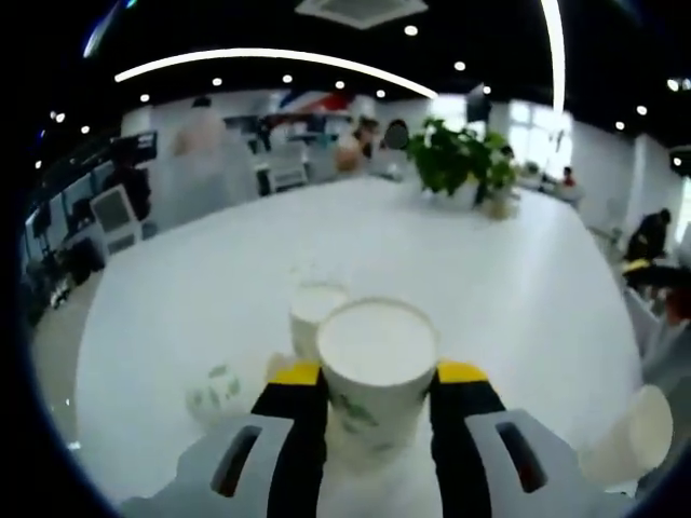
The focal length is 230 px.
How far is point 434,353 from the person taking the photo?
0.273 ft

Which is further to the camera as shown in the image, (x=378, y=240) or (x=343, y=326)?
(x=378, y=240)

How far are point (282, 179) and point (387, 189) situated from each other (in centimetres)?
199.1

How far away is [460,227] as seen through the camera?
578 mm

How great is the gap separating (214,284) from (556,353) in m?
0.529

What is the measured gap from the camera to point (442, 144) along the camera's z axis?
22.69 inches

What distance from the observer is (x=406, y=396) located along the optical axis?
0.252 feet

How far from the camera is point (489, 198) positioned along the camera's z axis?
2.209ft

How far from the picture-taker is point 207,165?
661 mm

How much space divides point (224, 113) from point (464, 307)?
5222mm

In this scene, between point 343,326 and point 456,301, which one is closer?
point 343,326

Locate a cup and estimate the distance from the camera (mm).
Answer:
(376,373), 77 mm

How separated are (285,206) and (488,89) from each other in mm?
5603

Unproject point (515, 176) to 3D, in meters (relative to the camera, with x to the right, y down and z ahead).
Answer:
(0.507, -0.307, 0.635)

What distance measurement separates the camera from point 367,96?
5.261 metres

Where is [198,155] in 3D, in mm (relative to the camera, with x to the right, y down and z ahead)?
(-649, -415, 619)

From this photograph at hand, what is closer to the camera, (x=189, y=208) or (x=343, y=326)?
(x=343, y=326)

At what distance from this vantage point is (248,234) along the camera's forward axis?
514 mm
